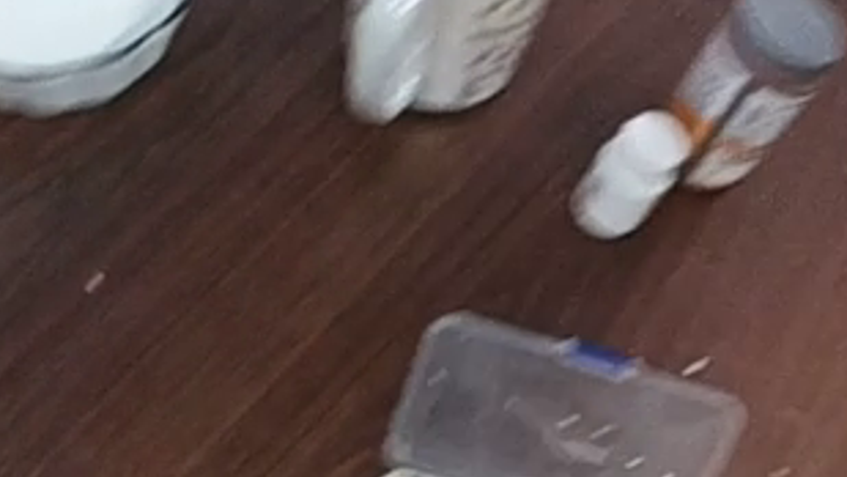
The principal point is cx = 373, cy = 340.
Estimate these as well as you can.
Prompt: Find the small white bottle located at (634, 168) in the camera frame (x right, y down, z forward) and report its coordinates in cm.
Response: (11.3, -7.5, 38.7)

